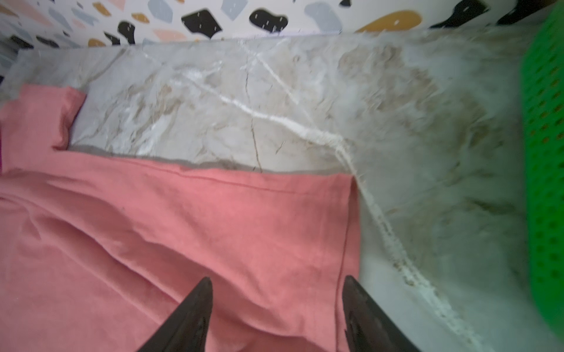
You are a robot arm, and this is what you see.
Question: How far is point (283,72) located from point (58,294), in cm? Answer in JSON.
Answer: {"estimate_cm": 32.7}

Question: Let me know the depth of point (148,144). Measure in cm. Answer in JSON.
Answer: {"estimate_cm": 24.0}

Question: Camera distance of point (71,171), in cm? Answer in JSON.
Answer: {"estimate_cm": 25.9}

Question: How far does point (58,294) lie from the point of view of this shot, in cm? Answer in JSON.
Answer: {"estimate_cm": 21.0}

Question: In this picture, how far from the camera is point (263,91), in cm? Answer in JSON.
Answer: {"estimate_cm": 21.3}

